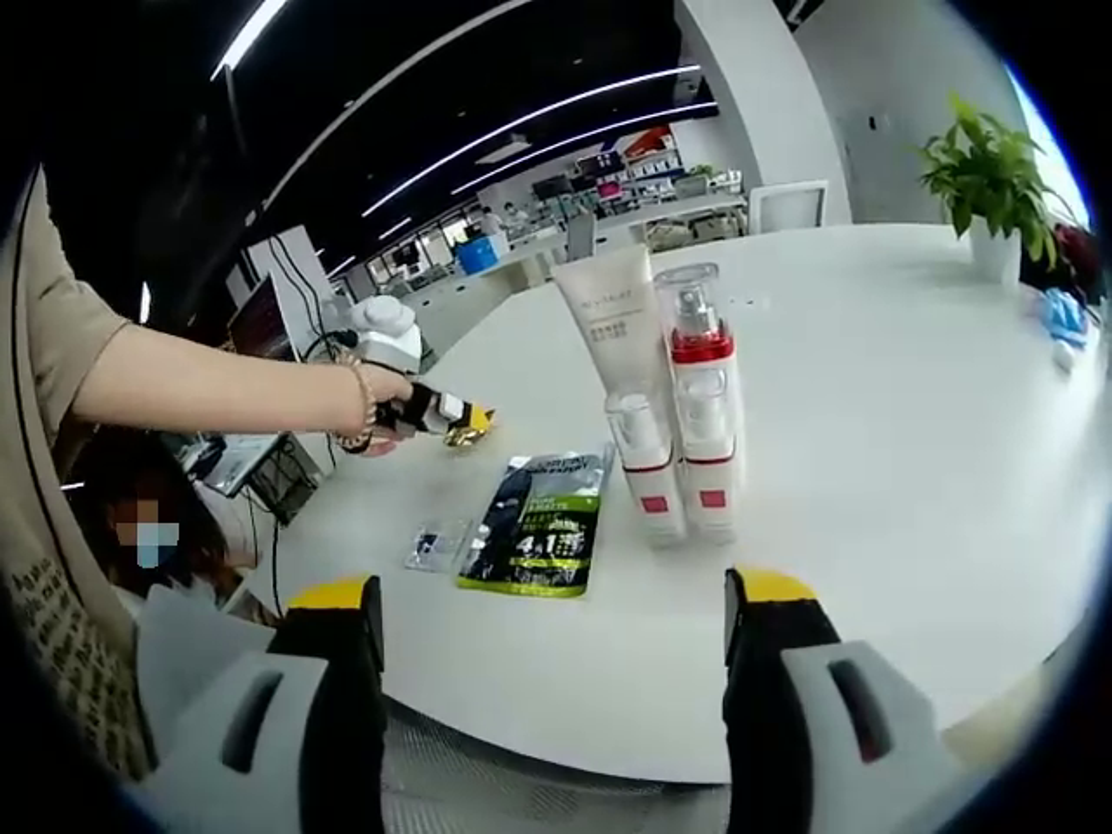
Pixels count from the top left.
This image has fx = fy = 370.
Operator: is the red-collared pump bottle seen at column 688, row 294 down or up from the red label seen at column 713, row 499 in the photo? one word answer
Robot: Up.
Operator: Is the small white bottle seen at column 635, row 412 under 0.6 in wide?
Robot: No.
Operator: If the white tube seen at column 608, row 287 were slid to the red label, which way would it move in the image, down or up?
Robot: Down.
